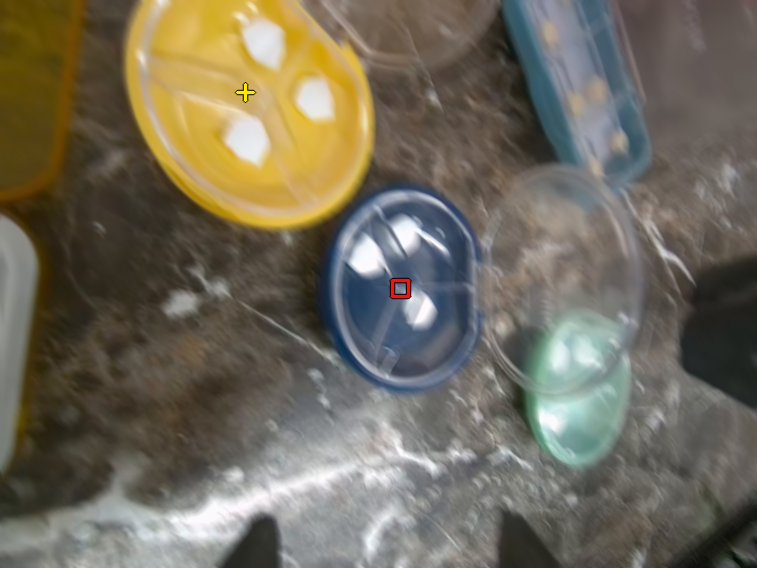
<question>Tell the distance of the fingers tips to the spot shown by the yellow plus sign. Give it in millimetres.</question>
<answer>Approx. 132 millimetres.</answer>
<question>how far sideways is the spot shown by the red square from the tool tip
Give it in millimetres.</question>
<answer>6 millimetres to the right.</answer>
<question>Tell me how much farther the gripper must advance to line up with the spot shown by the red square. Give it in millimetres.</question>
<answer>Approx. 84 millimetres.</answer>
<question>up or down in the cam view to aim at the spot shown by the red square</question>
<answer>Up.</answer>
